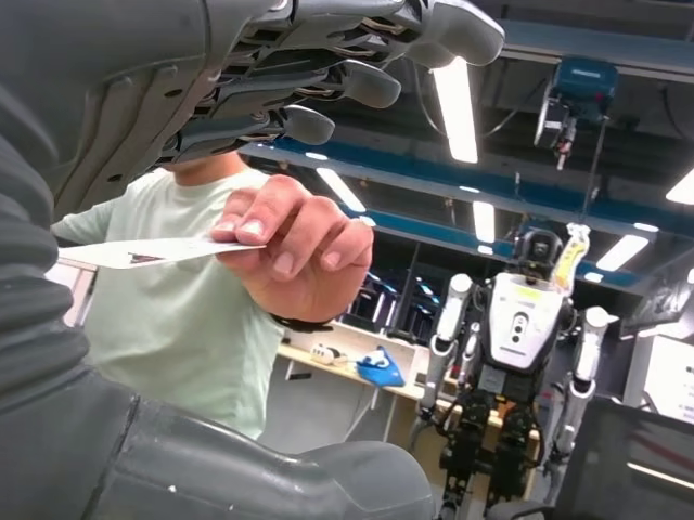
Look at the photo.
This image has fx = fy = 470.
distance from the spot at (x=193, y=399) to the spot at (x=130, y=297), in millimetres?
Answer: 190 millimetres
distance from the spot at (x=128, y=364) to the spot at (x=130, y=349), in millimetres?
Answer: 24 millimetres
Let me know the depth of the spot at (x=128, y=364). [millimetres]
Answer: 757 millimetres
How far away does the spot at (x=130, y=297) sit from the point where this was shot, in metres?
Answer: 0.775 metres
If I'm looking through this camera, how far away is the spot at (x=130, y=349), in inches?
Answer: 29.7 inches
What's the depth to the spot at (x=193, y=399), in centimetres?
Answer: 75.9 centimetres
